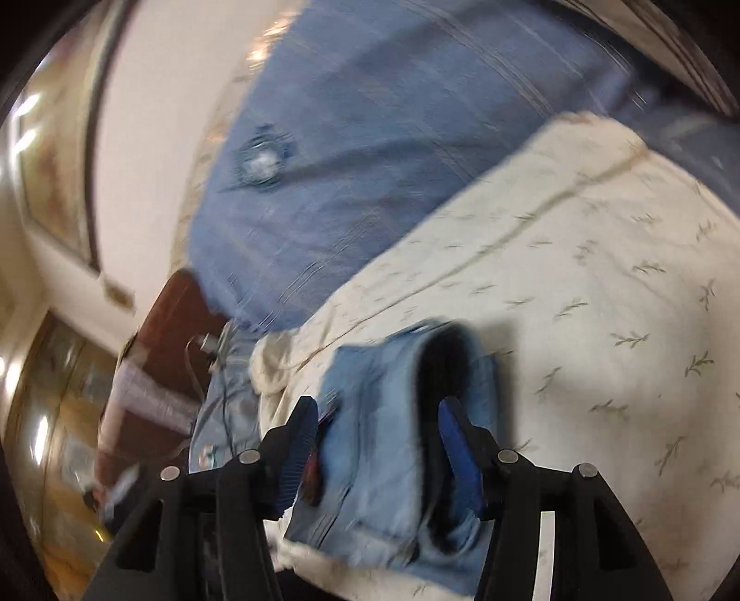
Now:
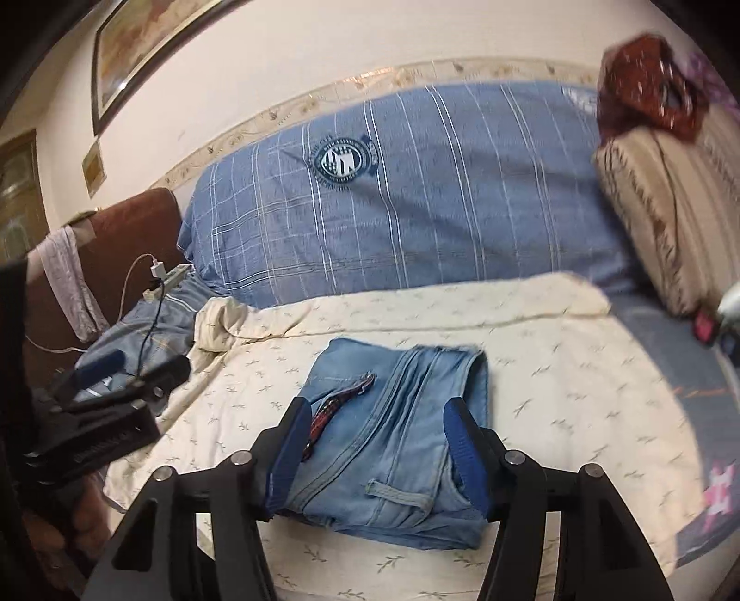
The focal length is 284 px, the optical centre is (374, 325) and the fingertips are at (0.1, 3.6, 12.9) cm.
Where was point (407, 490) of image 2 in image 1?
[382, 534]
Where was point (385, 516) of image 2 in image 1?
[369, 561]
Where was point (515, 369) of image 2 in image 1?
[537, 311]
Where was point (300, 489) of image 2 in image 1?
[314, 530]
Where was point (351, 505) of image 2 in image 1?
[347, 548]
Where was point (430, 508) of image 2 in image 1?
[412, 550]
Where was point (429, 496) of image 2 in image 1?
[405, 539]
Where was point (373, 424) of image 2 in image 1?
[354, 454]
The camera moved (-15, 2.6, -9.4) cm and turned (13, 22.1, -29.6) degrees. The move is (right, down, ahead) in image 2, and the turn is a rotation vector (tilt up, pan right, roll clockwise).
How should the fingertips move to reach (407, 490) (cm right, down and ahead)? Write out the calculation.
In image 1: (382, 534)
Lens distortion: too large to triangulate
Depth by eye ≈ 20.1 cm
Right of the camera ≈ 2.6 cm
Down from the camera ≈ 13.4 cm
Offset = (right, down, depth) − fingertips = (2.6, 13.4, 20.1) − (0.1, 3.6, 12.9) = (2.5, 9.8, 7.2) cm
Would closing now pinch that exact spot? no
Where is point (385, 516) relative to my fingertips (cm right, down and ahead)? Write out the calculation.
In image 1: (369, 561)
Lens distortion: too large to triangulate
Depth by eye ≈ 18.4 cm
Right of the camera ≈ 0.8 cm
Down from the camera ≈ 14.8 cm
Offset = (right, down, depth) − fingertips = (0.8, 14.8, 18.4) − (0.1, 3.6, 12.9) = (0.7, 11.2, 5.5) cm
Would closing now pinch that exact spot? no
